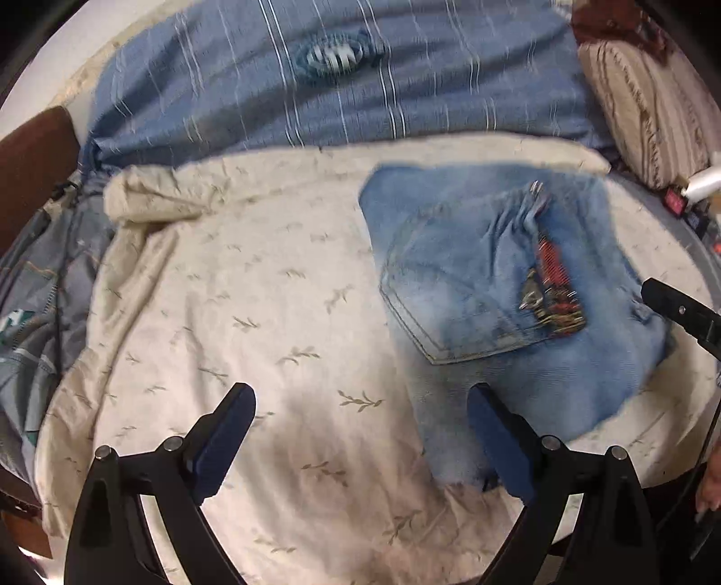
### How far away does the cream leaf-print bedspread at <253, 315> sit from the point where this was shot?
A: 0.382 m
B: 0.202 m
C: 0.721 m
B

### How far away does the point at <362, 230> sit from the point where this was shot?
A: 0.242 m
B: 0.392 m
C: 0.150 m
A

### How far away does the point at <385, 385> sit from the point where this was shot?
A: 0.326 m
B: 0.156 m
B

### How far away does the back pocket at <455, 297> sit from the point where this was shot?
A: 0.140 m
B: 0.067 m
A

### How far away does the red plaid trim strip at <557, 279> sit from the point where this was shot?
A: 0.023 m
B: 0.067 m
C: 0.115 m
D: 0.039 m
C

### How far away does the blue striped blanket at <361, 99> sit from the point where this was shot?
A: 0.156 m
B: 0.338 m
B

